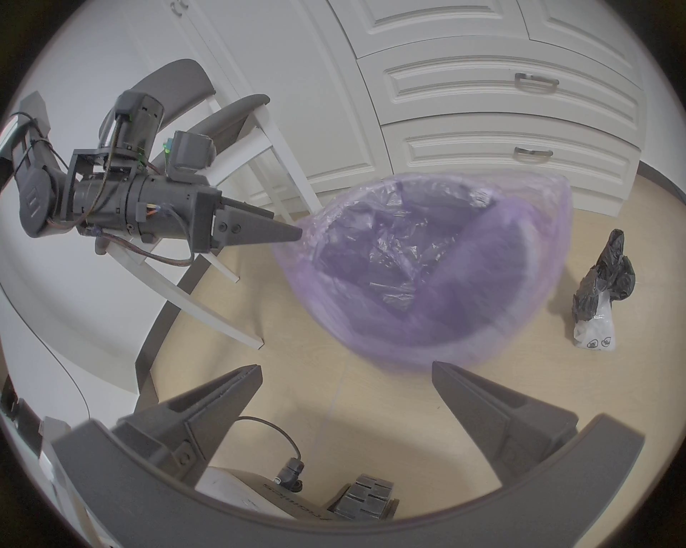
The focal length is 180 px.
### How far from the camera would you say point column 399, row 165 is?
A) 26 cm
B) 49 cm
B) 49 cm

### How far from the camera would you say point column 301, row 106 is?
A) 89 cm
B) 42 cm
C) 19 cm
B) 42 cm

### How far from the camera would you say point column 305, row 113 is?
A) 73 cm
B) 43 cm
B) 43 cm

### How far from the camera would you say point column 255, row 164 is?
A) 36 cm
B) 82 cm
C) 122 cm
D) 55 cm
D) 55 cm

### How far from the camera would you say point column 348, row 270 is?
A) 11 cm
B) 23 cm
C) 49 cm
B) 23 cm

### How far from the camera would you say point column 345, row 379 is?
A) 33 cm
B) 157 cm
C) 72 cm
A) 33 cm

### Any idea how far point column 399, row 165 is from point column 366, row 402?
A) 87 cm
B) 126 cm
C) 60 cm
C) 60 cm

